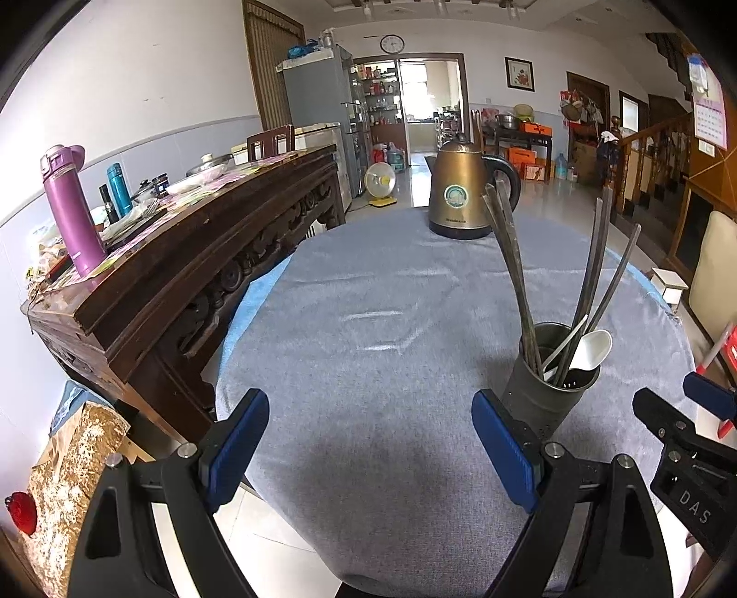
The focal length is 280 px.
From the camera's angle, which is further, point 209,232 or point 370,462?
point 209,232

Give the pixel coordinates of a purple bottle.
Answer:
(74, 212)

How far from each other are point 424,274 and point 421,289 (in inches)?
1.84

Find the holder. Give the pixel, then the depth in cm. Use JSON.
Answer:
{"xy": [544, 396], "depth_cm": 18.7}

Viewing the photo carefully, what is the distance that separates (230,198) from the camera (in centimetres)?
42.3

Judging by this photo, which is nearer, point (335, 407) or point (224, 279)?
point (335, 407)

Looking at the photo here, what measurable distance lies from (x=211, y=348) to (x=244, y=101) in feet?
7.681

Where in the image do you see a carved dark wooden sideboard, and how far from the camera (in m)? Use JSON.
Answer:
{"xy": [194, 258], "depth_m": 0.369}

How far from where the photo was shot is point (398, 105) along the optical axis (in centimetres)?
356.4

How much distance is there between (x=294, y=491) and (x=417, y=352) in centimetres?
22.3

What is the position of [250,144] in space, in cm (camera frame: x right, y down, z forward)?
(-67.6, -99.1, 131.3)

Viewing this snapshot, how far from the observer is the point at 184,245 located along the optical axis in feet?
1.118

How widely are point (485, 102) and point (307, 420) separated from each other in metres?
4.919

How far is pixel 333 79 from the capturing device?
2.076m

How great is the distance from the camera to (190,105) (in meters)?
1.142

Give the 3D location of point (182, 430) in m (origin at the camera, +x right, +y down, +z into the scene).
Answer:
(-0.280, 0.173, 0.334)

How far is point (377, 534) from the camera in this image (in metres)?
0.194

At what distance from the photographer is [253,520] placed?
2.357ft

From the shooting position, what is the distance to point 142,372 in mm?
272

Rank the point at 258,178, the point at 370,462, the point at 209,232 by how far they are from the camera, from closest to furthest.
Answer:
the point at 370,462
the point at 209,232
the point at 258,178
